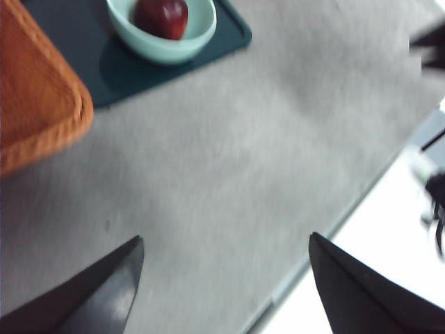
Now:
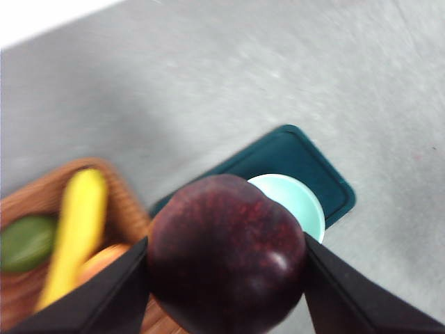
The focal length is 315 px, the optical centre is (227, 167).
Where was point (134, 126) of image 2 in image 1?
out of view
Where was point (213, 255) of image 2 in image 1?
moved
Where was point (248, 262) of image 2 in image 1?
moved
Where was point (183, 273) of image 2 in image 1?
moved
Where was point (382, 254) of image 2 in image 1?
[275, 89]
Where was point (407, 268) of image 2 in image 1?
[297, 104]
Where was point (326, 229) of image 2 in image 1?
[222, 59]
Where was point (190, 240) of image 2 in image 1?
moved
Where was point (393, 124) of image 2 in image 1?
out of view
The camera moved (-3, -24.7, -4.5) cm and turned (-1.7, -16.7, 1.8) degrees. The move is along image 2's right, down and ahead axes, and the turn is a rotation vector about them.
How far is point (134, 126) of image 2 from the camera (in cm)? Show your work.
Match in image 1: out of view, so can't triangulate
Depth by eye ≈ 48.3 cm
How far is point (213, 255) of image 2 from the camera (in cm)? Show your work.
Match in image 1: it moved, so can't triangulate
Depth by eye ≈ 9.0 cm
